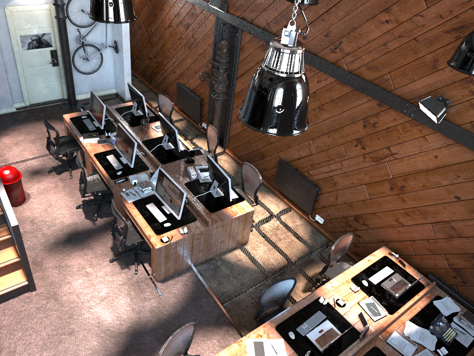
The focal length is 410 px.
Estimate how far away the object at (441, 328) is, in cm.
510.3
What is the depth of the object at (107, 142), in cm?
756.2
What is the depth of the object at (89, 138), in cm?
762.8
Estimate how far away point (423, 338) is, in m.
5.032
